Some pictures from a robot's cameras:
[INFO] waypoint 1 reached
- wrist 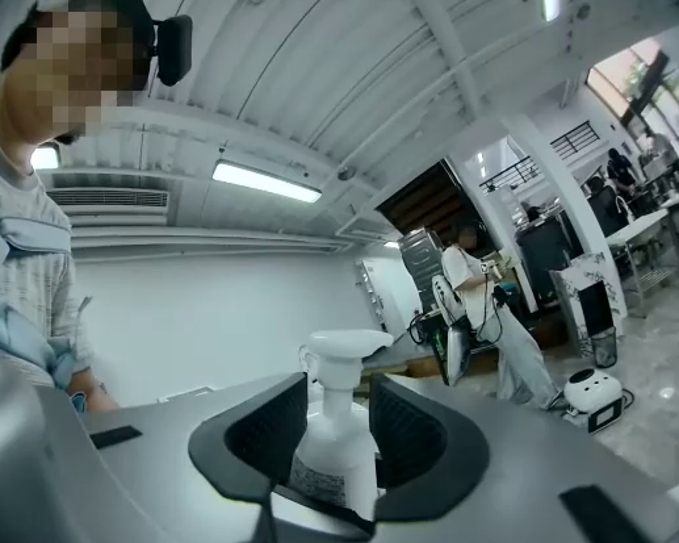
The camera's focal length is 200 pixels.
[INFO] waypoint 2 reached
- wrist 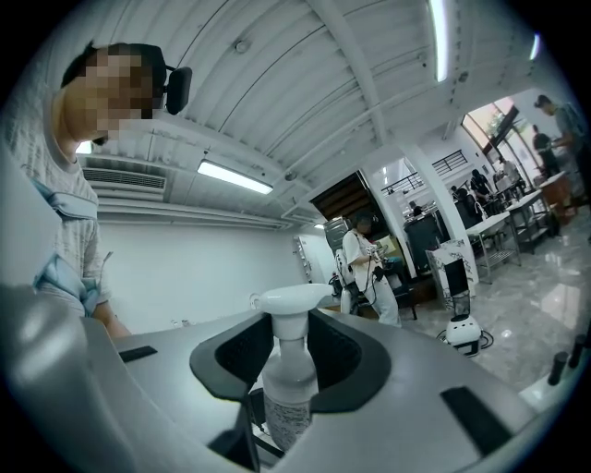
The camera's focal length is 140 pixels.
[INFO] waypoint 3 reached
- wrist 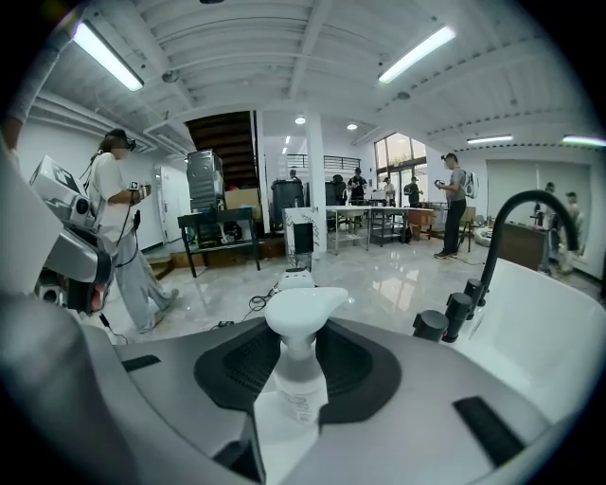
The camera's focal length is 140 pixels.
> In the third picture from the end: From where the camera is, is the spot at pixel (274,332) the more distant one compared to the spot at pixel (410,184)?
No
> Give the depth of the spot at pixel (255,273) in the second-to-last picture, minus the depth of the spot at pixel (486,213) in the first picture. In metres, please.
0.88 m
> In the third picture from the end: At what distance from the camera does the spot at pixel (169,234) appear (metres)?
Approx. 1.70 m
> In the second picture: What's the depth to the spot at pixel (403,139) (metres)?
Approx. 1.76 m
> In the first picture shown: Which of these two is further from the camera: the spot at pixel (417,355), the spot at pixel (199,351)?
The spot at pixel (417,355)
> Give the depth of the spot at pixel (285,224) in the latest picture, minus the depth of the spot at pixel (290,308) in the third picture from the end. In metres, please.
-0.87 m
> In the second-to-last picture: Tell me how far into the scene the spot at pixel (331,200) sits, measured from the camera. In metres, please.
Approx. 3.36 m
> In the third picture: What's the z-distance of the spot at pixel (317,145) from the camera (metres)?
Approx. 2.09 m
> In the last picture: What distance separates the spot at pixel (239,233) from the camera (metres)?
Approx. 2.51 m
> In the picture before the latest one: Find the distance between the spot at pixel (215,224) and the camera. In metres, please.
Approx. 2.57 m
